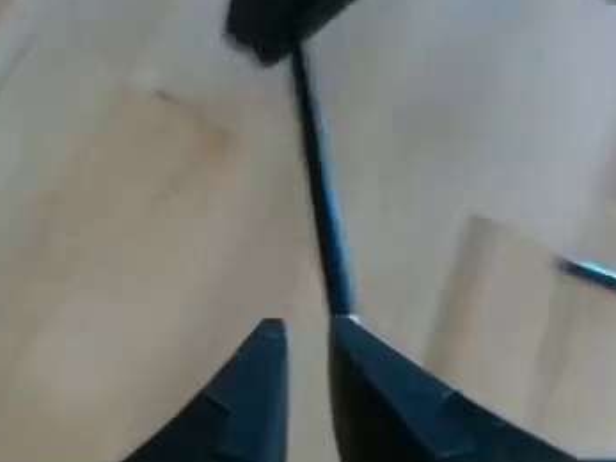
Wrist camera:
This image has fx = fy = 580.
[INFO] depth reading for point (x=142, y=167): 19 cm
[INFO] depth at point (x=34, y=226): 18 cm
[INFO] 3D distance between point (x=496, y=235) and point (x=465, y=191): 2 cm
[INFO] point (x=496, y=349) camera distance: 21 cm
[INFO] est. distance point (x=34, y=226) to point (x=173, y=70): 7 cm
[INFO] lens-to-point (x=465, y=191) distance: 22 cm
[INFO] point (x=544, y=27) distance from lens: 25 cm
